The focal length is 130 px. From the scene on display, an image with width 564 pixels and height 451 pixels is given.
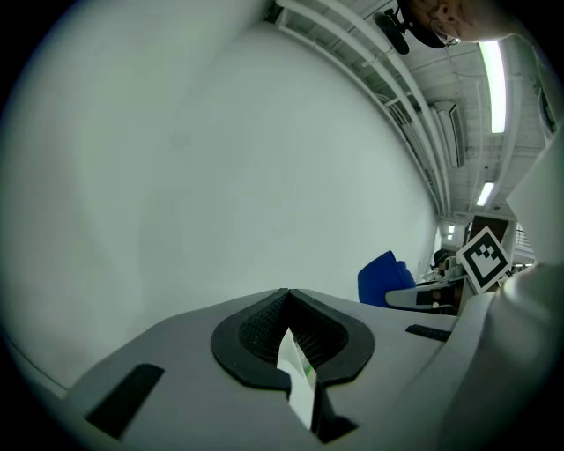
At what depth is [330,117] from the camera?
2.830ft

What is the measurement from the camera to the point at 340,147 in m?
0.928

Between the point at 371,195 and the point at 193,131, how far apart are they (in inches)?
57.65

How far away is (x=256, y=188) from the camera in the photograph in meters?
0.717

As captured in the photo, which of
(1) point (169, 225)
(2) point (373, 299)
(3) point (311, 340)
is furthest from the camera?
(1) point (169, 225)

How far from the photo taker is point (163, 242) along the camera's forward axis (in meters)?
0.531

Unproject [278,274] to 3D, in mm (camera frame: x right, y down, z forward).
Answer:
(-42, 330, 838)

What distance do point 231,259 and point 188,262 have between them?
23.5 cm

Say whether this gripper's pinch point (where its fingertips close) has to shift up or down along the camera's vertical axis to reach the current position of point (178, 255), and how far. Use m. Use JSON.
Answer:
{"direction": "down", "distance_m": 0.112}

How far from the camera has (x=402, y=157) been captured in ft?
4.620

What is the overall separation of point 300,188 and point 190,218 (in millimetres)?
649

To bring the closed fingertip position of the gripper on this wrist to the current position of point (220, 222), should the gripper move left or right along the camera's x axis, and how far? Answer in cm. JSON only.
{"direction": "left", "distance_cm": 34.7}

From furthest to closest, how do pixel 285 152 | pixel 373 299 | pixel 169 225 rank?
pixel 285 152 → pixel 169 225 → pixel 373 299

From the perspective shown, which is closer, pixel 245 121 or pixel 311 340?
pixel 311 340

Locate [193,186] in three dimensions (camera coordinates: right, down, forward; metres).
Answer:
(-0.463, -0.191, 0.578)

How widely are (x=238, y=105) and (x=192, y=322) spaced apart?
95.6 centimetres

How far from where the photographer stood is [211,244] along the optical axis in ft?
2.115

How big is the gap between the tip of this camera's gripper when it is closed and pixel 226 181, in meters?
0.681

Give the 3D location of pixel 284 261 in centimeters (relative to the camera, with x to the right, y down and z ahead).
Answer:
(-0.8, 24.0, 84.1)

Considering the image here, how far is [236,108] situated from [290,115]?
0.346 metres

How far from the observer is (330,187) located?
92.5cm

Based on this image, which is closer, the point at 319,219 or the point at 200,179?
the point at 200,179

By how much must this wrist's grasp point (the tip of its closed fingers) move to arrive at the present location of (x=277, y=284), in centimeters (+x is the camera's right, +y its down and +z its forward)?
(-6.3, 34.7, 73.0)

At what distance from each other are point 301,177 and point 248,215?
1.346 feet

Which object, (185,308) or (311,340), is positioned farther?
(185,308)

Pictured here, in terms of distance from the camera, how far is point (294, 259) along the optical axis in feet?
2.860

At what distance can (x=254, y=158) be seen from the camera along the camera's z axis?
0.687 m
